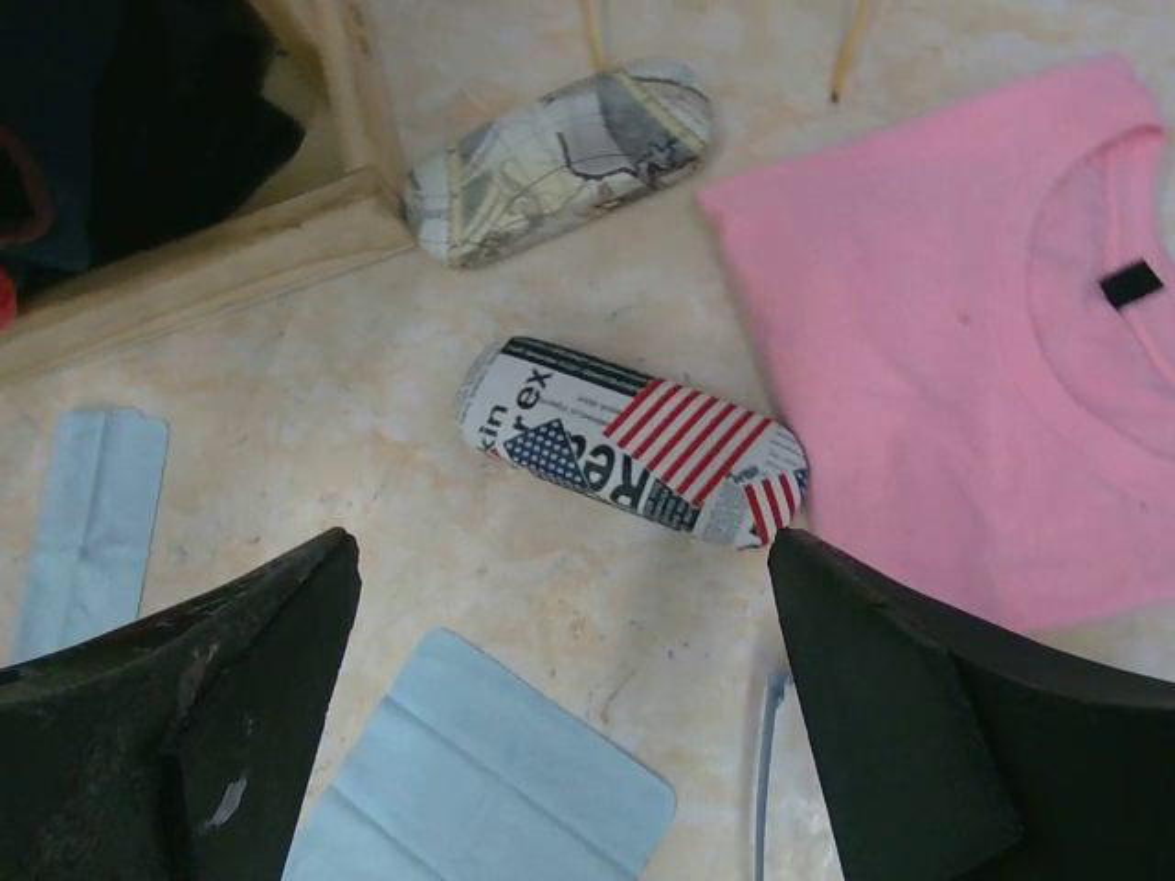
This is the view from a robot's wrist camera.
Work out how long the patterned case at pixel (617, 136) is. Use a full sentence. Measured along its longest side, the patterned case at pixel (617, 136) is about 0.156 metres.
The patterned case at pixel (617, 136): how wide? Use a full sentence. A gripper closing on the patterned case at pixel (617, 136) needs an opening of about 0.061 metres.
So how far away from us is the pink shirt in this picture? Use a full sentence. The pink shirt sits 0.299 metres from the camera.
